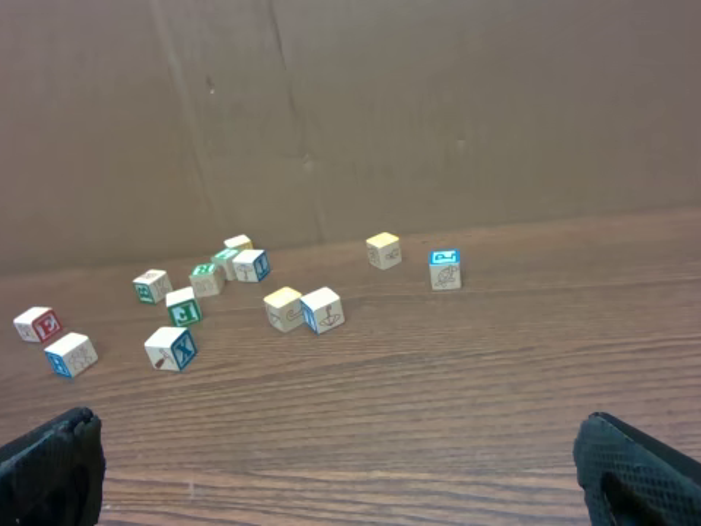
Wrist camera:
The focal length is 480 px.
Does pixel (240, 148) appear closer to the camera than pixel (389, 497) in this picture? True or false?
false
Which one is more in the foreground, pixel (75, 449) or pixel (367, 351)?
pixel (75, 449)
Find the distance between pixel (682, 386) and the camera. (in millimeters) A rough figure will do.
321 millimetres
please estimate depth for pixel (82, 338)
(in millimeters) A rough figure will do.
473 millimetres
